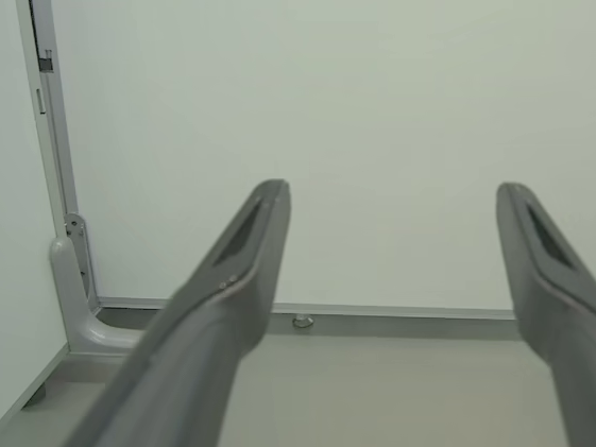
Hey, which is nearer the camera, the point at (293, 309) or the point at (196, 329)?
point at (196, 329)

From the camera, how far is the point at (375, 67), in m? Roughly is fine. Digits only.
0.76

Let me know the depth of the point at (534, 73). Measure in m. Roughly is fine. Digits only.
0.73

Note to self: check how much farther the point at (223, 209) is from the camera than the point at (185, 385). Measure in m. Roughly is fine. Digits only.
0.81

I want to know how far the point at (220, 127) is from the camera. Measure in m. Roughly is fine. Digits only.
0.83

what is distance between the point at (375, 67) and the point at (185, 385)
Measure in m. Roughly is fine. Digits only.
0.74

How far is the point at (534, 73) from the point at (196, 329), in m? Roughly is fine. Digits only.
0.79

